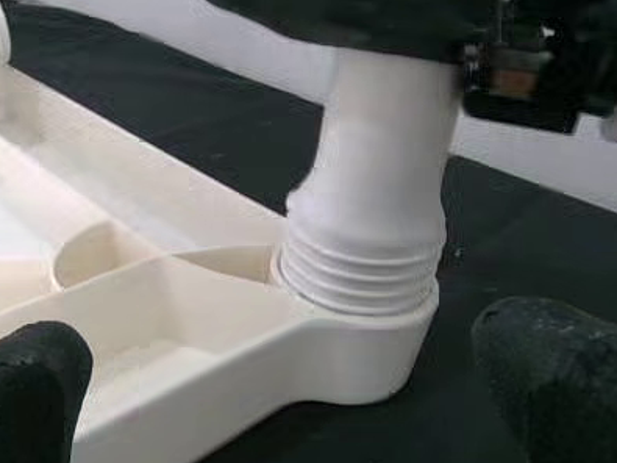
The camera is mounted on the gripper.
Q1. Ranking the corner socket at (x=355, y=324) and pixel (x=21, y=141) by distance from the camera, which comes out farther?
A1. Pixel (x=21, y=141)

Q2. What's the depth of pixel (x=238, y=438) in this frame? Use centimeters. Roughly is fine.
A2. 21 centimeters

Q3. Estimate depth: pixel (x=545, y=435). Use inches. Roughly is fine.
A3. 3 inches

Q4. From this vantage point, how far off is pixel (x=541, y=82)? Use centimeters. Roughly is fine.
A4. 15 centimeters

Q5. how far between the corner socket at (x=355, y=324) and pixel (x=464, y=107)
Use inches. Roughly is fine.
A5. 3 inches

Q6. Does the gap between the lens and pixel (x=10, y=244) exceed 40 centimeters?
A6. Nope

